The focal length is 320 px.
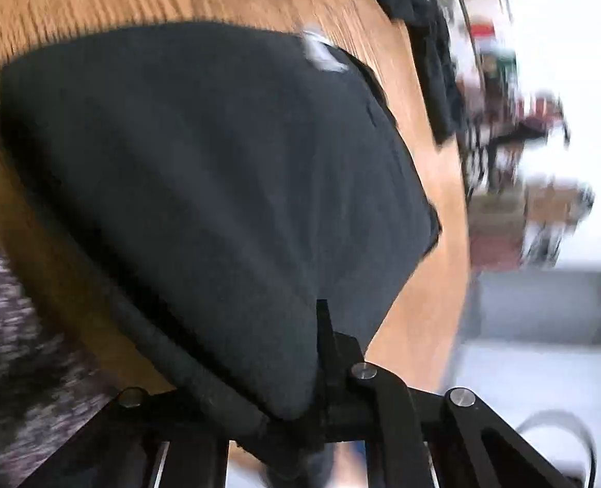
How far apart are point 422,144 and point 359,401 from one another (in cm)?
42.7

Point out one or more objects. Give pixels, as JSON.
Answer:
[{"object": "white label", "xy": [320, 51]}]

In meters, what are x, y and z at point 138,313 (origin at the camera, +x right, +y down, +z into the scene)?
(-0.040, 0.018, 0.070)

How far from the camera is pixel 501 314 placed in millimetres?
3615

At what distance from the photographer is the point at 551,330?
315.4 cm

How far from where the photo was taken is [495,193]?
2460mm

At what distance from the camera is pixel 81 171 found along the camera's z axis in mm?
64

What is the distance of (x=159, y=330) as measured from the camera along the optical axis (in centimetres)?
7.1

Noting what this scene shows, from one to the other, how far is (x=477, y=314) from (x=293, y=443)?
4.59 metres

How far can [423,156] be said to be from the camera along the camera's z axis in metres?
0.43

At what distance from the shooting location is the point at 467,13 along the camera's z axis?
165.3 centimetres

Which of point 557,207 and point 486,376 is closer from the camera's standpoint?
point 557,207

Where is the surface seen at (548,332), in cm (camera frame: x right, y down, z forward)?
(333.5, 126.7, 320.3)

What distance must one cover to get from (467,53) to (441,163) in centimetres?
206.6

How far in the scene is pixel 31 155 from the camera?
59mm

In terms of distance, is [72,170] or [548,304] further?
[548,304]

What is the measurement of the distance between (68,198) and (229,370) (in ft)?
0.19

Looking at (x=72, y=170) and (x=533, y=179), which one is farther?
(x=533, y=179)
